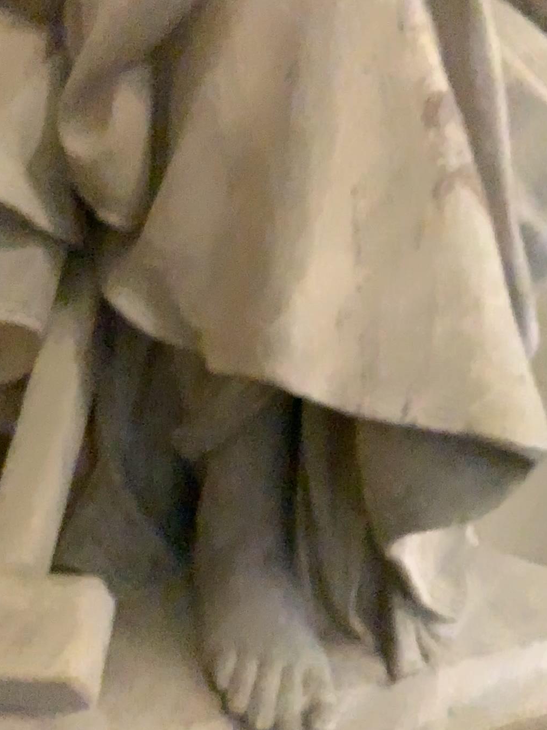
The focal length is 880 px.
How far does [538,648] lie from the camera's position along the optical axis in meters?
1.62

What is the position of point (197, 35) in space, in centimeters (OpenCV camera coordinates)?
(-10, -43, 113)

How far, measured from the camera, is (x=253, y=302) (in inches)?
39.5

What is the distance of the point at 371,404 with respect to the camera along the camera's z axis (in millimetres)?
941

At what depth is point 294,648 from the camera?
1.28m

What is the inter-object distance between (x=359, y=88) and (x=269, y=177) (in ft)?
0.46

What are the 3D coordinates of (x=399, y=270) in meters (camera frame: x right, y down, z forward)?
(0.14, -0.10, 0.96)

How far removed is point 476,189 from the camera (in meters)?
1.08

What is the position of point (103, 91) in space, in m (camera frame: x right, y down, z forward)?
(-0.24, -0.38, 1.22)

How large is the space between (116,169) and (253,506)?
55cm

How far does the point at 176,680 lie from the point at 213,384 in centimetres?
44

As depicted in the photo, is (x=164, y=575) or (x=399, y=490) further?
(x=164, y=575)

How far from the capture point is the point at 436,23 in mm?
1077

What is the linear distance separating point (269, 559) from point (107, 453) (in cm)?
36

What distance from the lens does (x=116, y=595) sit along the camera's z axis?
145 centimetres

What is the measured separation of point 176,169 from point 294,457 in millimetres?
475

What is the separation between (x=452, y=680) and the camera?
150 centimetres

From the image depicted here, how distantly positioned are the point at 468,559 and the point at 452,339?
38.9 inches

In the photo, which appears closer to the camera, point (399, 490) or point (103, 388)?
point (399, 490)

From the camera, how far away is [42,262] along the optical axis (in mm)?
1397
